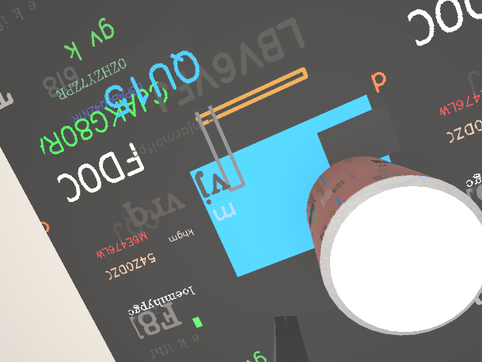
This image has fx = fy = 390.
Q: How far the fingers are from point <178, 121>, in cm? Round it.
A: 21 cm
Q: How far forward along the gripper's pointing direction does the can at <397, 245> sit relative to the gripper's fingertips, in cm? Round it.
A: 7 cm
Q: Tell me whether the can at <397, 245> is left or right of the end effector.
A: Right
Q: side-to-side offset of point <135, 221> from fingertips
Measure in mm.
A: Left: 86 mm
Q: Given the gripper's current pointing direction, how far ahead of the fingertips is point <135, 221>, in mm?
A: 180 mm
